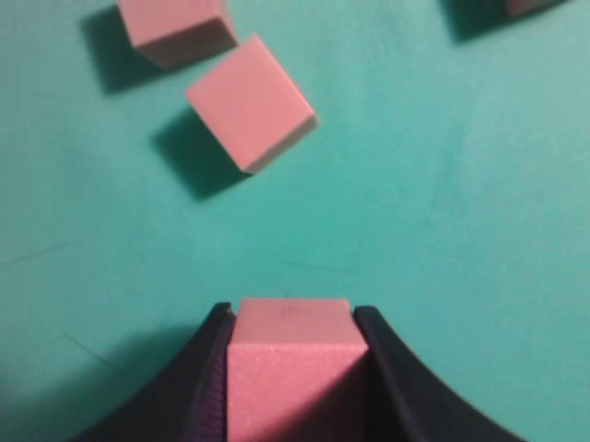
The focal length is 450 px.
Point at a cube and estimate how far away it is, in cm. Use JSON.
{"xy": [249, 101], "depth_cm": 14.2}
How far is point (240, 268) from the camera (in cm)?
17.5
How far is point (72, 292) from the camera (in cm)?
18.0
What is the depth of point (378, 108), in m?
0.169
